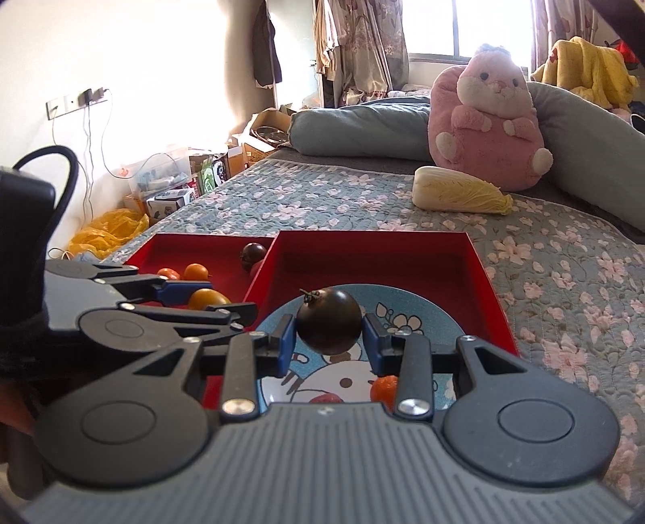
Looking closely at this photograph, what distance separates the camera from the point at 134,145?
4.115 ft

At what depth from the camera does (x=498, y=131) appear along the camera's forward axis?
55.5 centimetres

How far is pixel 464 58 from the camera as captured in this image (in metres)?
1.830

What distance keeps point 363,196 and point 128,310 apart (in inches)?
20.84

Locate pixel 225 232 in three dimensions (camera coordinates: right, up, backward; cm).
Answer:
(-18.1, 2.8, -50.9)

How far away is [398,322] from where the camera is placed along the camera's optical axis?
0.296 metres

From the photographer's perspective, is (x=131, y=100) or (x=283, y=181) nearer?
(x=283, y=181)

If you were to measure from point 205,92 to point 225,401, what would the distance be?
204.1cm

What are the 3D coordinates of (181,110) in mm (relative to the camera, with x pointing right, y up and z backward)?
(-872, 821, -1497)

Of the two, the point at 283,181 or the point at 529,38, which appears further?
the point at 529,38

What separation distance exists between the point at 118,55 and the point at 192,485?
171.3cm

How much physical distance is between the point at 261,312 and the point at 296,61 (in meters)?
2.609

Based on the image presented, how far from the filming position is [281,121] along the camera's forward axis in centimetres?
215.7

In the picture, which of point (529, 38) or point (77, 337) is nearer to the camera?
point (77, 337)

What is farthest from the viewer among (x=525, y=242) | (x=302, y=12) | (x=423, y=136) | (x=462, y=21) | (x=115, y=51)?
(x=302, y=12)

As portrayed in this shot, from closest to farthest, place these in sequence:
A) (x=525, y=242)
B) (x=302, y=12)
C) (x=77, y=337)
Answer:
(x=77, y=337)
(x=525, y=242)
(x=302, y=12)

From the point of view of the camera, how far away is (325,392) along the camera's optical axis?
0.788 feet

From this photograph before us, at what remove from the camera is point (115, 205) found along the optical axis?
1.214m

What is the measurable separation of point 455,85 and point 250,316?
0.720 meters

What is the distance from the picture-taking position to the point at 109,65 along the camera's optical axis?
0.951 metres

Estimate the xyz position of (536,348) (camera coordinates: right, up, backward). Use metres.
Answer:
(0.227, -0.109, -0.254)

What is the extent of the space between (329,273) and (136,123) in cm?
147.6

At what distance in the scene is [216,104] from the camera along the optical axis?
1.758 m
